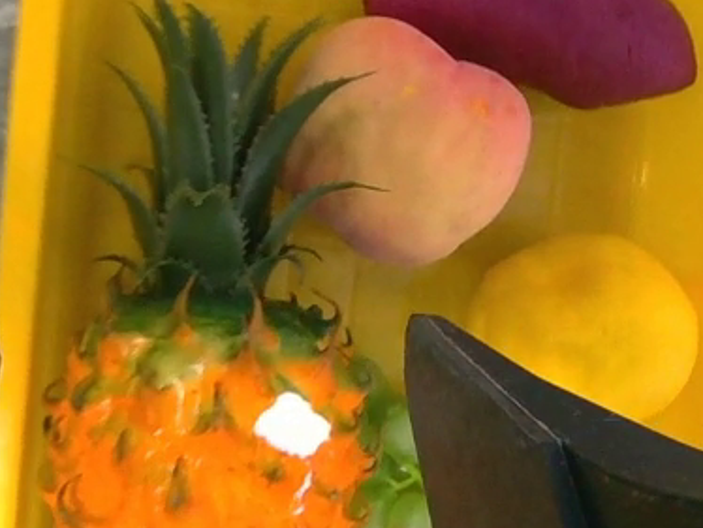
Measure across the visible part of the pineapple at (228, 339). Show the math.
Real span ≈ 7.9 cm
Edges: (100, 316), (368, 365)
Apparent span = √((368 − 100)² + (365 − 316)²) = 272 px
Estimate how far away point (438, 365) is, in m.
0.12
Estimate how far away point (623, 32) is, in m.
0.26
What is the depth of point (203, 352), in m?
0.21
